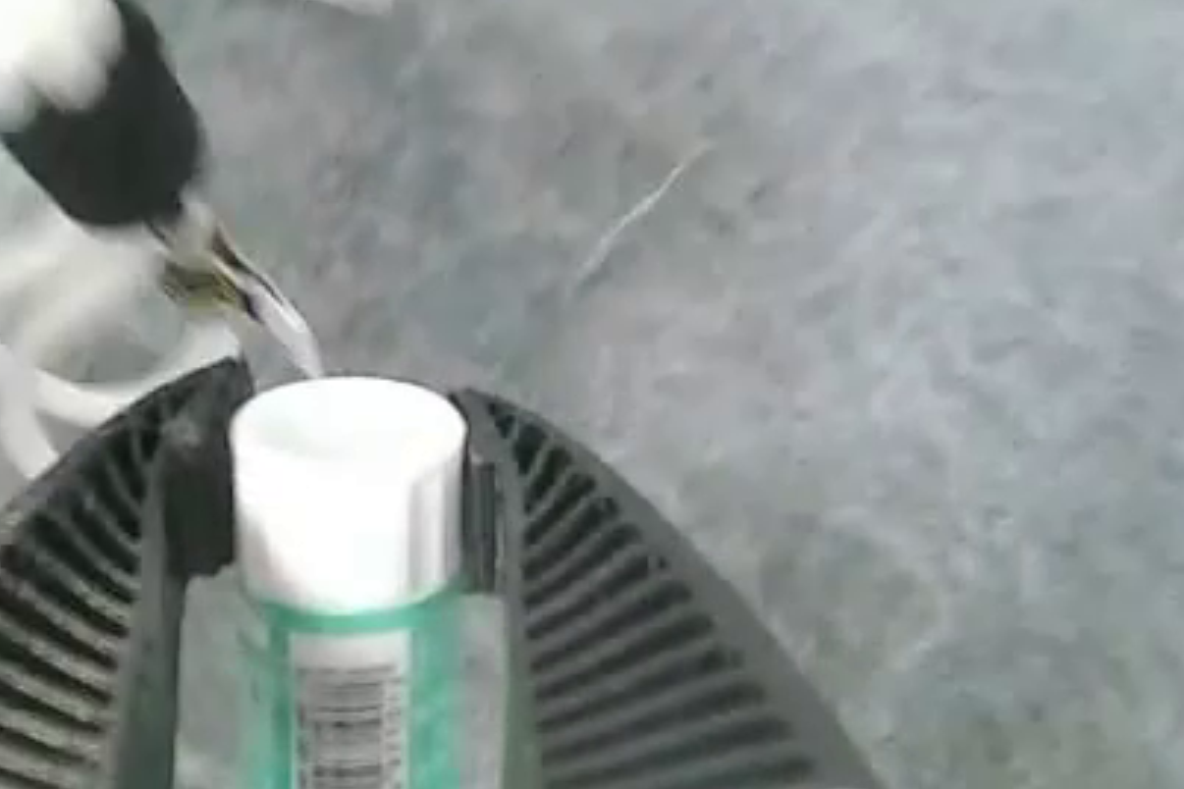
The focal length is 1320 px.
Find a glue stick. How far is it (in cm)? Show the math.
Pixel: (346, 454)
Edge pixels: (245, 643), (457, 643)
Size in pixels = 457 − 245 = 212 px
True size ≈ 2.0 cm
Distance from the camera = focal length × true size ÷ size in pixels = 1320 × 2.0 ÷ 212 = 12.5 cm
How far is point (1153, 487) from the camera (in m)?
0.277
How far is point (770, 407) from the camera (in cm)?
27.6
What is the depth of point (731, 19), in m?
0.313
